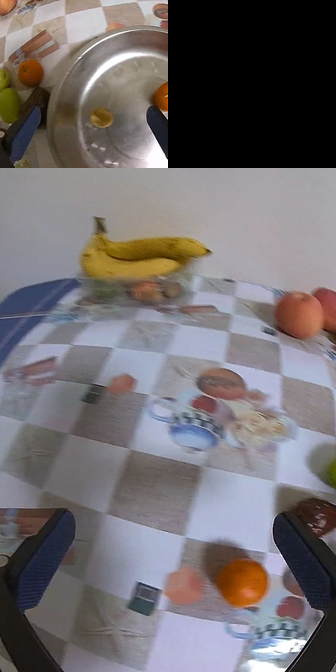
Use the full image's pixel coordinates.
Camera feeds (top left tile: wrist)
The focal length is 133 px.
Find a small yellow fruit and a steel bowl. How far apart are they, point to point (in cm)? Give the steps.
Small yellow fruit: at (101, 117), depth: about 13.9 cm
Steel bowl: at (136, 165), depth: about 12.7 cm
Offset in the image plane: about 8.0 cm
Depth offset = 13.9 - 12.7 = 1.2 cm
Distance = sqrt(offset in the image plane^2 + depth offset^2) = sqrt(8.0^2 + 1.2^2) = 8.1 cm
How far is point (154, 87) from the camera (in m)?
0.16
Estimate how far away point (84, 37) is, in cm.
20.1
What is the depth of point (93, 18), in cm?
21.0
